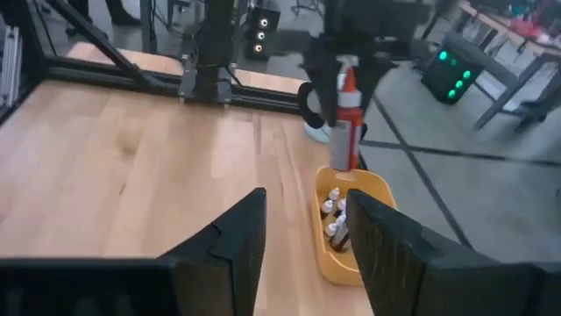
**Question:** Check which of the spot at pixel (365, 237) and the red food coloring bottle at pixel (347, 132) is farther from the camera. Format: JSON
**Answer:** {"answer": "red food coloring bottle at pixel (347, 132)"}

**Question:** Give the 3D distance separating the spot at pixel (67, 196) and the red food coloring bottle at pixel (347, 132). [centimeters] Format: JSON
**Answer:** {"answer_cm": 44.4}

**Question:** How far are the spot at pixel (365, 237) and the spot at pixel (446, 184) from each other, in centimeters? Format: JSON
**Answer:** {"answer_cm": 235.0}

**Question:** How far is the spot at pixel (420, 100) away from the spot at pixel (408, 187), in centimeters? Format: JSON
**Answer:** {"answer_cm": 150.6}

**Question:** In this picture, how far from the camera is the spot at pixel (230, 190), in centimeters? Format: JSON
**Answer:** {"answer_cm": 54.2}

